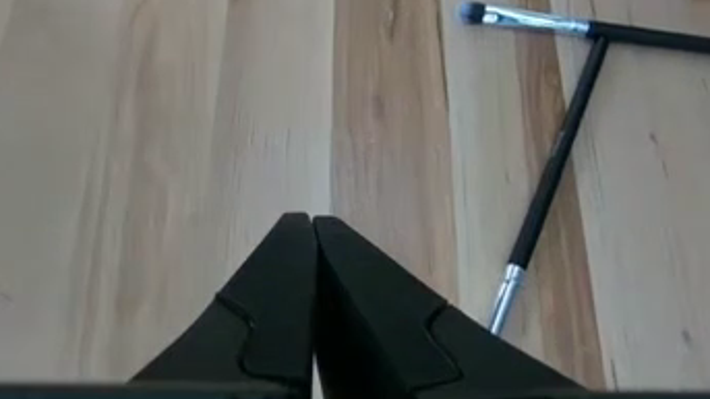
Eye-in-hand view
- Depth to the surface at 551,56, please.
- The camera is 0.274 metres from the surface at 551,56.
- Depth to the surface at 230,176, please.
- The camera is 0.240 metres from the surface at 230,176.
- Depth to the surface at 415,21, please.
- The camera is 0.274 metres from the surface at 415,21.
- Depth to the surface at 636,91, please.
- The camera is 0.272 metres from the surface at 636,91.
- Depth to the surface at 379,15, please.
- The camera is 0.273 metres from the surface at 379,15.
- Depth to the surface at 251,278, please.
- The camera is 0.081 metres from the surface at 251,278.
